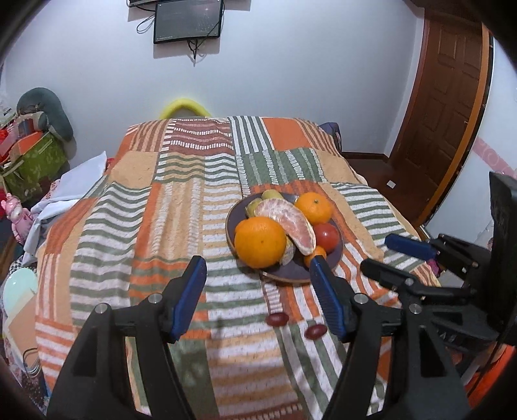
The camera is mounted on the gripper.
- Not the length, the width: how wide is the large orange at x=261, y=239? Give it in inches. Number only.
= 2.4
- Depth of the striped patchwork blanket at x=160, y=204 from the viewer? Give it in inches. Number only.
= 12.7
- Would you say the peeled pomelo segment at x=280, y=210 or the large orange at x=261, y=239 is farther from the camera?
= peeled pomelo segment
